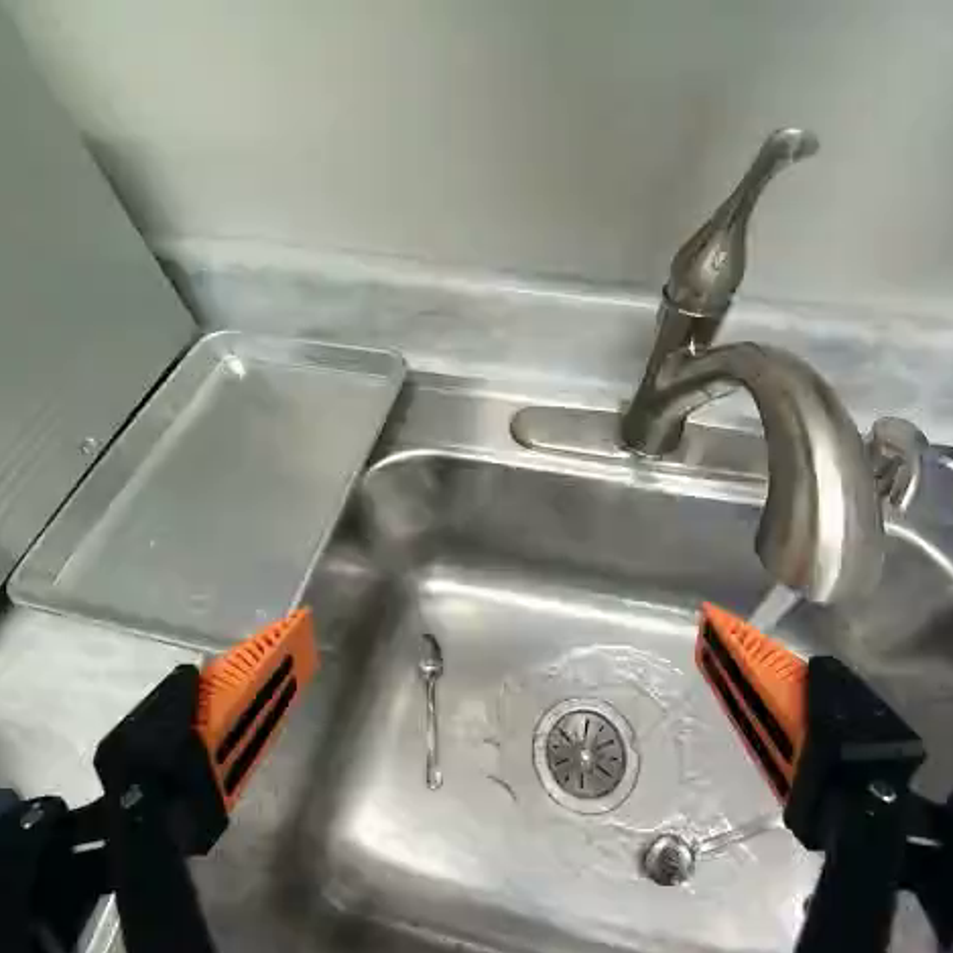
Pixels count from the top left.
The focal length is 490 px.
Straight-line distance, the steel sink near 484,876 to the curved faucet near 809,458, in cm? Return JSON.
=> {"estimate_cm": 47.9}
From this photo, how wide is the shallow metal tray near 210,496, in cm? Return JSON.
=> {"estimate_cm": 32.5}
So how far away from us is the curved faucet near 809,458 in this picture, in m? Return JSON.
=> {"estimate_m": 0.210}
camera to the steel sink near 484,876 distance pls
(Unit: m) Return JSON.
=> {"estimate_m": 0.466}
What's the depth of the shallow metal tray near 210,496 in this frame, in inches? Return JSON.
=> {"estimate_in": 17.5}
